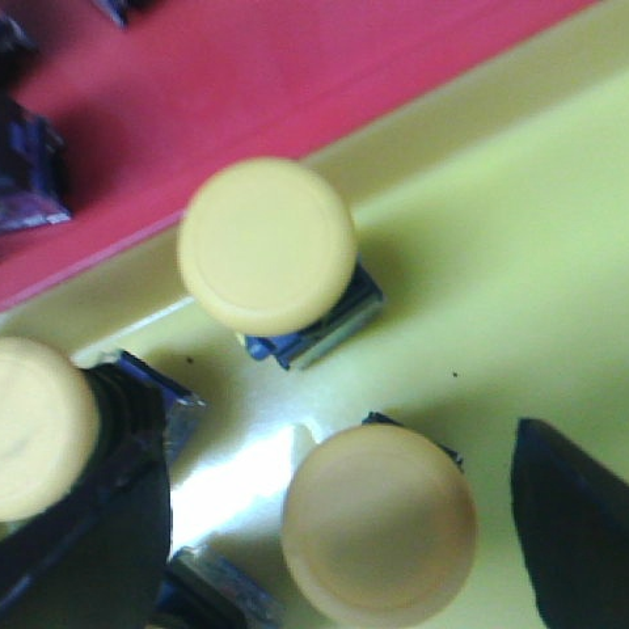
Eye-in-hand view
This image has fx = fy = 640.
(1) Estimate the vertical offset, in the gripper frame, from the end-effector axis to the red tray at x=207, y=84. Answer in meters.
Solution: 0.062 meters up.
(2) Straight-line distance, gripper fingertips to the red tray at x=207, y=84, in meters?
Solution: 0.164 meters.
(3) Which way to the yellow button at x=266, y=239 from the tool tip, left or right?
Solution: Left.
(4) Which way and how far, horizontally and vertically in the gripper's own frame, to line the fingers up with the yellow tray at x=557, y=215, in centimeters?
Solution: 6.8 centimeters right; 2.3 centimeters up.
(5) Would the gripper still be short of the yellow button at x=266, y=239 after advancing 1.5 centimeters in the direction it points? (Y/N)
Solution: Y.
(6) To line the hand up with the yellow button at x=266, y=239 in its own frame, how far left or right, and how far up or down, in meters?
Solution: 0.018 meters left; 0.035 meters up.
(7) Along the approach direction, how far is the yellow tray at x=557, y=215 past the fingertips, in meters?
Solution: 0.109 meters.
